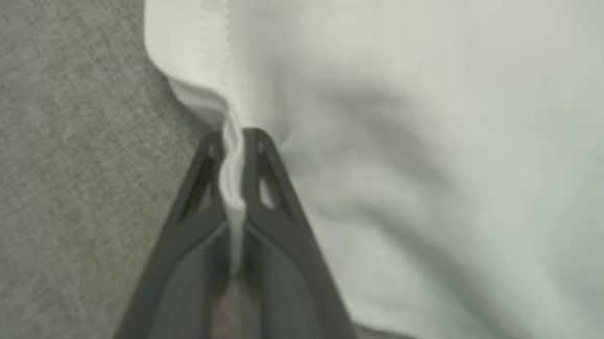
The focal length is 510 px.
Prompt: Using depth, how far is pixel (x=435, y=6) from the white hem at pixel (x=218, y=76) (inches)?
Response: 1.6 inches

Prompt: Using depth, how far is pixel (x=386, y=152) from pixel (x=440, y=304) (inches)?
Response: 1.0 inches

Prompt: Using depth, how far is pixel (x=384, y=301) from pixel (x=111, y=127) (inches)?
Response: 2.5 inches

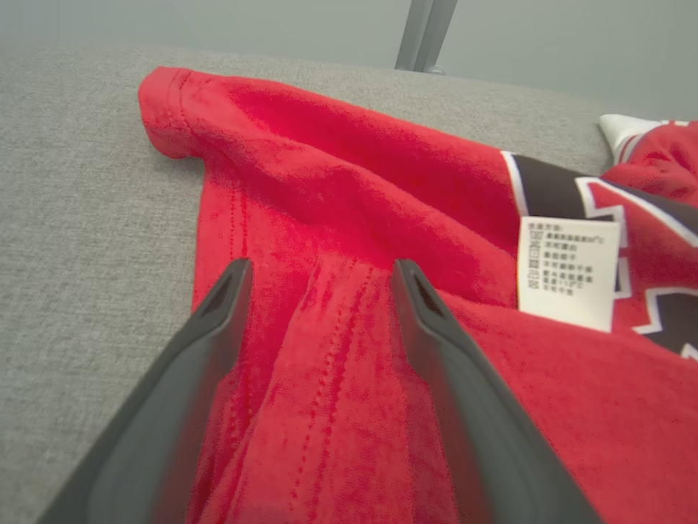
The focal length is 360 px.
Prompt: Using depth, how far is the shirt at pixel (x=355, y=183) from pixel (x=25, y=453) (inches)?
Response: 4.8 inches

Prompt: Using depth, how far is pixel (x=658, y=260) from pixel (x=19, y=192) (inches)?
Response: 9.0 inches

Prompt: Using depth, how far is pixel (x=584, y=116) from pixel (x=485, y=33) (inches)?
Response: 15.2 inches

